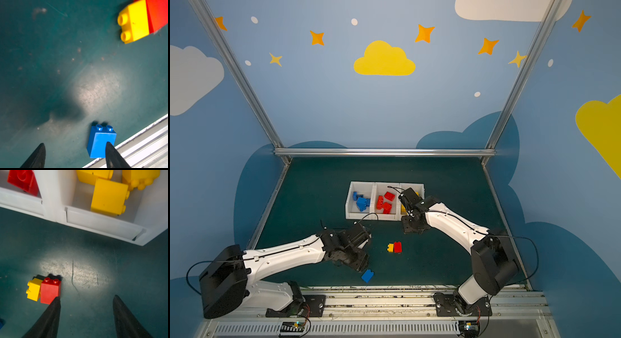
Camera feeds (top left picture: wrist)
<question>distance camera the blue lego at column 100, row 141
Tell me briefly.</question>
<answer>Maybe 5.1 inches.</answer>
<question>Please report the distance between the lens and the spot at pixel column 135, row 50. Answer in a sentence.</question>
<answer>The camera is 5.1 inches from the spot at pixel column 135, row 50.</answer>
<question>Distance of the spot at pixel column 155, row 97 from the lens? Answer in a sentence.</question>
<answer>It's about 6.2 inches away.</answer>
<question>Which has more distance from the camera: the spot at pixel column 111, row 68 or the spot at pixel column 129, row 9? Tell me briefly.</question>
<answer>The spot at pixel column 111, row 68, by depth.</answer>
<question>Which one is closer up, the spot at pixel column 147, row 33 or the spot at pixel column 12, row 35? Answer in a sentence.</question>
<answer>It's the spot at pixel column 12, row 35.</answer>
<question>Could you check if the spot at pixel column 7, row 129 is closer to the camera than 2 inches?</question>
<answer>No</answer>
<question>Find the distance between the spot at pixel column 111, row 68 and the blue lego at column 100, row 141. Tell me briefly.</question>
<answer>3.7 inches or so.</answer>
